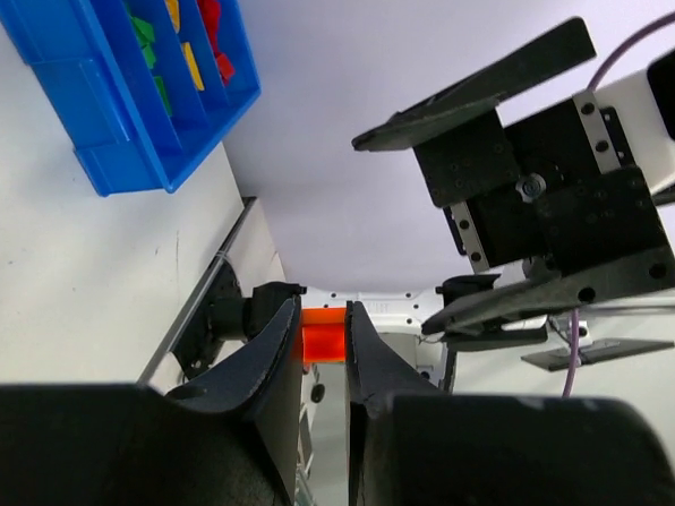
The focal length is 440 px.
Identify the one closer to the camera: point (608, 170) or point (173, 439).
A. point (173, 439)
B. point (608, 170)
A. point (173, 439)
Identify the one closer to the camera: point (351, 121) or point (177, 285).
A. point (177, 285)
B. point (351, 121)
A. point (177, 285)
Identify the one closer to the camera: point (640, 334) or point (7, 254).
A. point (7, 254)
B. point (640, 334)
A. point (7, 254)
